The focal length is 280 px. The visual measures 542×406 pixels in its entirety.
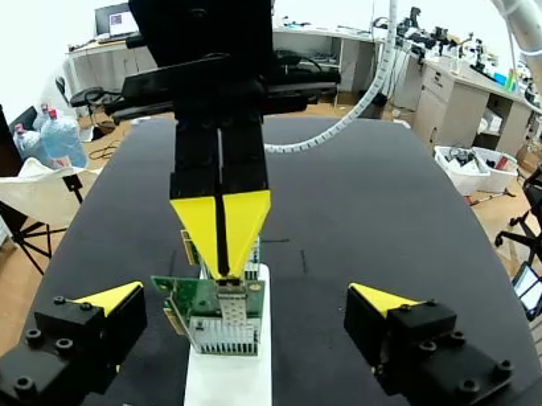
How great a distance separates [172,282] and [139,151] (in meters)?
0.440

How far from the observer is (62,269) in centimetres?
29.2

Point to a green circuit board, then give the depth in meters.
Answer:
[205, 327], 0.182 meters

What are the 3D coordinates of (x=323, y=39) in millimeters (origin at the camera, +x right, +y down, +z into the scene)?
(531, -1540, 2285)

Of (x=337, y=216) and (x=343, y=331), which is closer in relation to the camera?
(x=343, y=331)

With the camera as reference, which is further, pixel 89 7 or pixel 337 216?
pixel 89 7

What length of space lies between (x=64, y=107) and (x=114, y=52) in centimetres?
81.6

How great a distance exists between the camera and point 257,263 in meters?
0.260

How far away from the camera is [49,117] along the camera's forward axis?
1.396 metres

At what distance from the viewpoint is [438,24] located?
7.154 ft

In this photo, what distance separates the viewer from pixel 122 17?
1994mm

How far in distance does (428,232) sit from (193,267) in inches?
13.77

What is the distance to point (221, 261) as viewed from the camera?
11.9 centimetres

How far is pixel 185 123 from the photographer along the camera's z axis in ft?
0.458

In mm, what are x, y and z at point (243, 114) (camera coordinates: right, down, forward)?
(-14, -46, 140)

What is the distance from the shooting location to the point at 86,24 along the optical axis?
202.3cm

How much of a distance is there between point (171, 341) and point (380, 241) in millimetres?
298

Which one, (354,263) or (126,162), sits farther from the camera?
(126,162)
